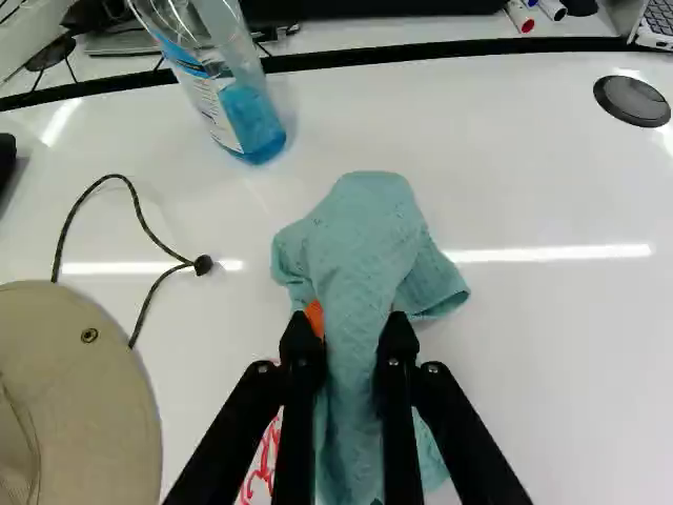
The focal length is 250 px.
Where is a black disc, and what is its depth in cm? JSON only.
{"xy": [620, 102], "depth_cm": 28.2}
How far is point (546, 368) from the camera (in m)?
0.19
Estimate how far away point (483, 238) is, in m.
0.23
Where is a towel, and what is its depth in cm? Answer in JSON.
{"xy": [363, 255], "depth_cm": 12.4}
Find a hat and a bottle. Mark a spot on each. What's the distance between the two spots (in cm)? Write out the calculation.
Hat: at (80, 442), depth ≈ 17.5 cm
Bottle: at (202, 36), depth ≈ 17.3 cm
Difference in the image plane ≈ 30.5 cm
Depth difference = 17.5 - 17.3 = 0.2 cm
Distance = √(difference in the image plane² + depth difference²) = √(30.5² + 0.2²) = 30.5 cm
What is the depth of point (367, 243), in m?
0.13
